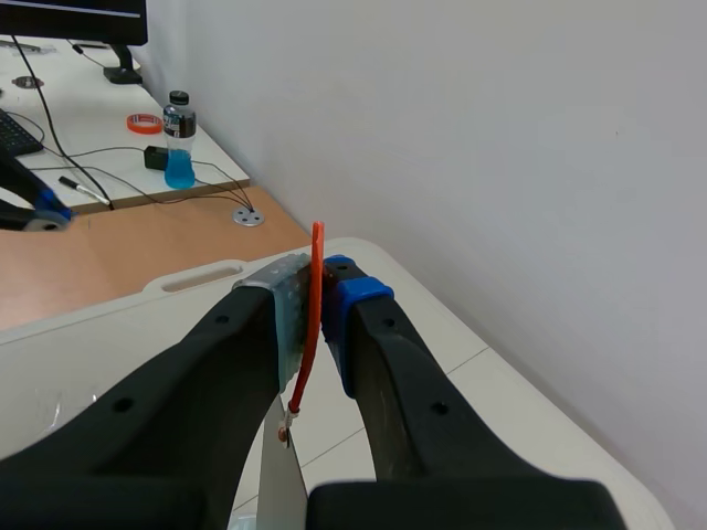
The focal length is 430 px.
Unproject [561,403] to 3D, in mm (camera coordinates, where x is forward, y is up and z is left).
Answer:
(659, -218, -310)

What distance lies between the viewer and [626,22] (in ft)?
1.546

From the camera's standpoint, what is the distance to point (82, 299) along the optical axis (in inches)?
29.19

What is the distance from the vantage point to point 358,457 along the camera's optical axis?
0.420m

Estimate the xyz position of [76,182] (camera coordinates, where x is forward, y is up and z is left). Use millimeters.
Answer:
(950, 177, 630)

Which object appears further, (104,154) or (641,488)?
(104,154)

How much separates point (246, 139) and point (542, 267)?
0.830 meters

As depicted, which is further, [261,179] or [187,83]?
[187,83]

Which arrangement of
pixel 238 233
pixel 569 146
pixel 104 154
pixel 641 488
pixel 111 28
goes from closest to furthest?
pixel 641 488, pixel 569 146, pixel 238 233, pixel 104 154, pixel 111 28

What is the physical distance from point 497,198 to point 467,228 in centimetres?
7.5

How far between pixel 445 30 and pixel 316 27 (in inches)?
12.23

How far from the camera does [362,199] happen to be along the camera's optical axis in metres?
0.870

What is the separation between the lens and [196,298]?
51.7 cm

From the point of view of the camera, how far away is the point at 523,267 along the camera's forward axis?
649mm

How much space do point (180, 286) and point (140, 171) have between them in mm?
644

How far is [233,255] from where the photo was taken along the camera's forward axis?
914mm

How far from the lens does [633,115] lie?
0.490 m

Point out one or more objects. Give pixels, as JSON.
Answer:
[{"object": "handle", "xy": [314, 330]}]
